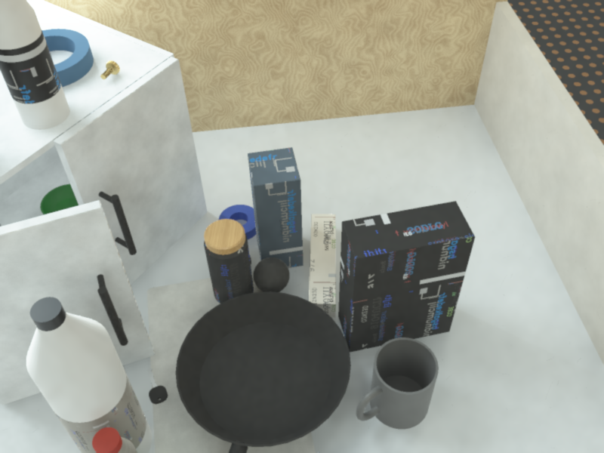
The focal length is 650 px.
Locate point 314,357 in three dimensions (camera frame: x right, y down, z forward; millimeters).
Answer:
(18, 190, 942)

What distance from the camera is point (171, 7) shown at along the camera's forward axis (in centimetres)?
109.2

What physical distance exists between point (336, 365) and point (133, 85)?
0.475 metres

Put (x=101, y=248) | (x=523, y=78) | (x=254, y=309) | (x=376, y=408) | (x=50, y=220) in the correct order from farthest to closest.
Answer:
(x=523, y=78) > (x=254, y=309) > (x=376, y=408) > (x=101, y=248) > (x=50, y=220)

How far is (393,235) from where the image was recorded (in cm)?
81.3

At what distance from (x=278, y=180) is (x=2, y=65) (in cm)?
37.4

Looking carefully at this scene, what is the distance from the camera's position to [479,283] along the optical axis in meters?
1.030

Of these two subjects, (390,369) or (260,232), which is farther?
(260,232)

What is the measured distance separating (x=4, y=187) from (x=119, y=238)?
338 mm

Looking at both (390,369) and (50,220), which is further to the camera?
(390,369)

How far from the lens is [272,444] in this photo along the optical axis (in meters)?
0.814

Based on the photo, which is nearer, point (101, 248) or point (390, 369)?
point (101, 248)

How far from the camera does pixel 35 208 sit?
3.769ft

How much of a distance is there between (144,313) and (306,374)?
0.272 meters

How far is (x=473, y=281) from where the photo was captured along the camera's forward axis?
1.033 m

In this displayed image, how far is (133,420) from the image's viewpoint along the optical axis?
78.6 cm

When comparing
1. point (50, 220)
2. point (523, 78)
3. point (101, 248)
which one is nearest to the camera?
point (50, 220)

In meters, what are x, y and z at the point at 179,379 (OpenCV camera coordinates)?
(-0.166, 0.207, 0.879)

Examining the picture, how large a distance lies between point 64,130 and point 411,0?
653mm

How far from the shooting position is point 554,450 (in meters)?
0.848

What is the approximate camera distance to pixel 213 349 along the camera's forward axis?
95.4 cm

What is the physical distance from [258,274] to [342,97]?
0.458 metres

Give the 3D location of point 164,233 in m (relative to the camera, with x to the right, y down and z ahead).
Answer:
(-0.224, 0.012, 1.058)
